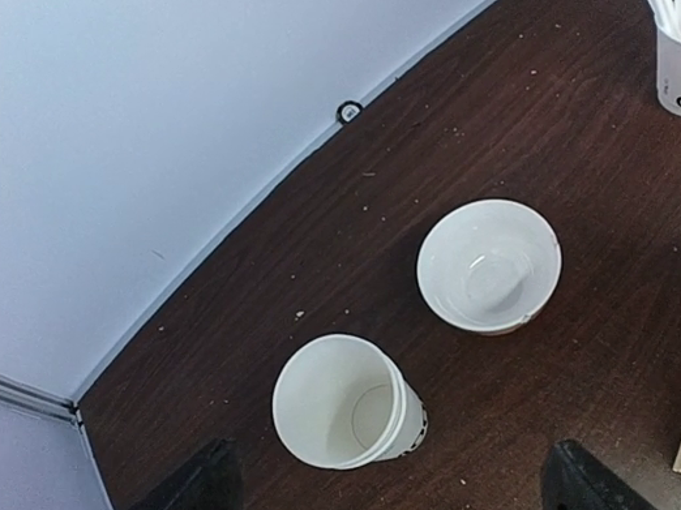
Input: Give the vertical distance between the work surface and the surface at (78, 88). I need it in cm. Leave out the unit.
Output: 26.7
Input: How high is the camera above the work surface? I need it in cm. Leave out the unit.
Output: 37.6
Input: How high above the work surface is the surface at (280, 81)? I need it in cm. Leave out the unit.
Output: 9.6
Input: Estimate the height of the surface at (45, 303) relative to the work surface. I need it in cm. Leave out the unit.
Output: 12.1
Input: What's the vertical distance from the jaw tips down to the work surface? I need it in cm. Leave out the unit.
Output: 27.5
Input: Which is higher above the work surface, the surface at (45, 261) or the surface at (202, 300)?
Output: surface at (45, 261)
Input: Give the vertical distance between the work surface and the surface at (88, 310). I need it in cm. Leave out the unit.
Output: 6.3
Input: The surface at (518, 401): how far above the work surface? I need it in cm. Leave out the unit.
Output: 0.0
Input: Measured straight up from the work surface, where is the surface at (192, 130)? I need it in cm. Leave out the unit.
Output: 12.8
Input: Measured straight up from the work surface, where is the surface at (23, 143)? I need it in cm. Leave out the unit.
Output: 27.3
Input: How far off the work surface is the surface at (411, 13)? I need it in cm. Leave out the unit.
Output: 5.2
